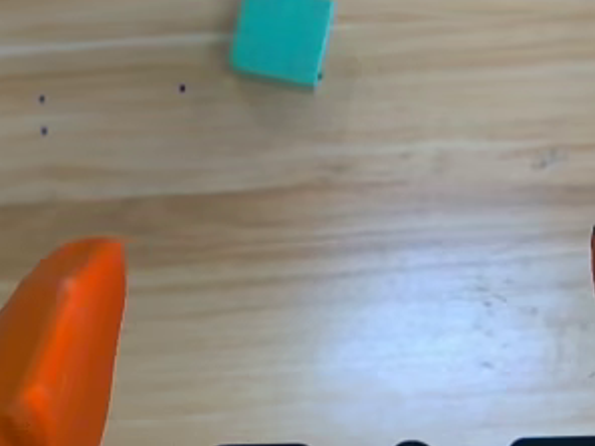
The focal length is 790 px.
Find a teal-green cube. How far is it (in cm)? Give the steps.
Pixel: (284, 21)
Edges: (237, 23), (327, 43)
Span in the image = √((327 − 237)² + (43 − 23)²) = 92 px
Actual span ≈ 4.1 cm
Distance from the camera = focal length × actual span ÷ span in the image = 790 × 4.1 ÷ 92 = 35.2 cm
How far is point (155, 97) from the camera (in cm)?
39.1
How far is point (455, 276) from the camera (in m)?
0.398
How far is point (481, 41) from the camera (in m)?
0.392
